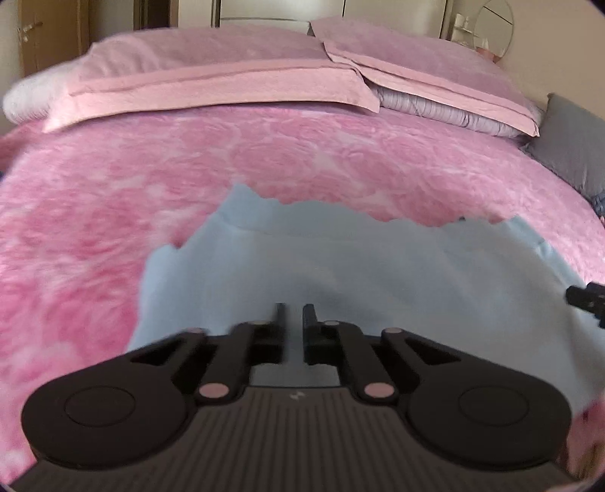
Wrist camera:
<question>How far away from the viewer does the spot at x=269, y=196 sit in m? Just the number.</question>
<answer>0.296</answer>
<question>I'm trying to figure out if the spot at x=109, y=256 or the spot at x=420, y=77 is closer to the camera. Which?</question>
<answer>spot at x=109, y=256</answer>
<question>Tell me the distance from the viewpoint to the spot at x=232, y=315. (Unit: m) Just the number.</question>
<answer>0.162</answer>
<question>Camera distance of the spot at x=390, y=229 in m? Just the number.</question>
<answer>0.246</answer>
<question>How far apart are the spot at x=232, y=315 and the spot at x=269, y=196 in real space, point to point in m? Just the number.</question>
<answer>0.163</answer>
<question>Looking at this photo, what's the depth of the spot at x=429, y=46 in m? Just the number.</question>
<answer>0.586</answer>
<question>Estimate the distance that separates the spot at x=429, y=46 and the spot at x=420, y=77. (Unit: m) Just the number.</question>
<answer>0.198</answer>
